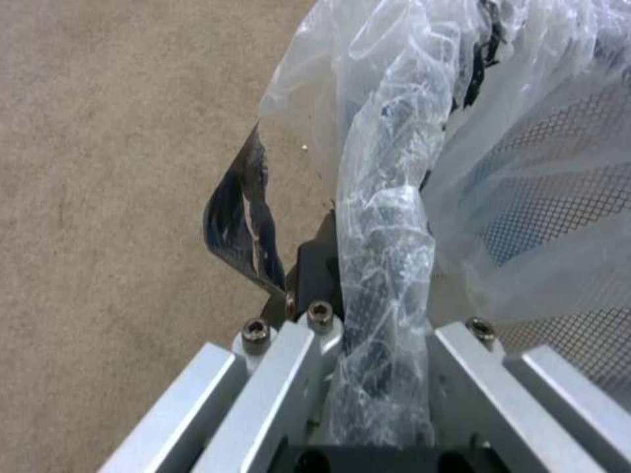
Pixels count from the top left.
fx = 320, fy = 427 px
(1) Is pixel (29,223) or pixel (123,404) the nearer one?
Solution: The closer one is pixel (123,404).
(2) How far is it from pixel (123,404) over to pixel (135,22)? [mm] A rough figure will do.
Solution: About 514mm, straight-line.
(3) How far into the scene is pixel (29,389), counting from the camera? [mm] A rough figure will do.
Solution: 342mm from the camera.
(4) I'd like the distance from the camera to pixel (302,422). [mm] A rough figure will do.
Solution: 87mm or so.
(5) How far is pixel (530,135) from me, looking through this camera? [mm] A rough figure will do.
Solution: Approximately 165mm.
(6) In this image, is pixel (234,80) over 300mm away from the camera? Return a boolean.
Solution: true
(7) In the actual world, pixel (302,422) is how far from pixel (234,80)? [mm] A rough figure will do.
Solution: About 569mm, straight-line.
